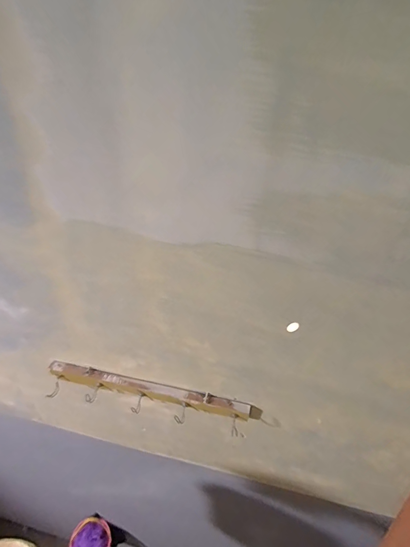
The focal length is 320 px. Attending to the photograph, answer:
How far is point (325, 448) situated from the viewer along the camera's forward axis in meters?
0.612

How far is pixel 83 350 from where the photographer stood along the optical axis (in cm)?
60.3

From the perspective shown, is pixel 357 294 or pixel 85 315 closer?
pixel 357 294

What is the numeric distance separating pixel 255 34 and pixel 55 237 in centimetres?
32.5

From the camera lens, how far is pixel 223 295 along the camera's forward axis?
434mm

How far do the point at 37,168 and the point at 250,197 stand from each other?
0.827ft

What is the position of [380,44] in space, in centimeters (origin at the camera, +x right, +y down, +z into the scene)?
(13.4, -17.4, 24.4)

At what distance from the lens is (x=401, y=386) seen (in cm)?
46.8

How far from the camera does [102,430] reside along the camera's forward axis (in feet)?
2.561

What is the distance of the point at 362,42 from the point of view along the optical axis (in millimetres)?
245

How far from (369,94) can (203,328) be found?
13.53 inches

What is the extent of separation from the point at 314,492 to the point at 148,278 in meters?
0.675

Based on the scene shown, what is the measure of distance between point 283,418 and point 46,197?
20.69 inches

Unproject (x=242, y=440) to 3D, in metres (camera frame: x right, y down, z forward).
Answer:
(0.077, 0.348, 0.669)

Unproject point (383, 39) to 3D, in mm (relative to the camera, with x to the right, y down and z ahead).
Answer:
(134, -177, 242)

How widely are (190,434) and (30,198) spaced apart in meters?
0.564

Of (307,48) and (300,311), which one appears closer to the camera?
(307,48)

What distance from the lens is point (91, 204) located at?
390mm

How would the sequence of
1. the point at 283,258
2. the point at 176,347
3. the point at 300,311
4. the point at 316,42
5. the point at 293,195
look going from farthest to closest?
the point at 176,347
the point at 300,311
the point at 283,258
the point at 293,195
the point at 316,42

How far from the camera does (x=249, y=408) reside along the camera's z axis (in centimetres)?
57.8

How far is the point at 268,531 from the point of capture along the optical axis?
0.931m

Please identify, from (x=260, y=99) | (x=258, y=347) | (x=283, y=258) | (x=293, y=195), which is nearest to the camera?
(x=260, y=99)
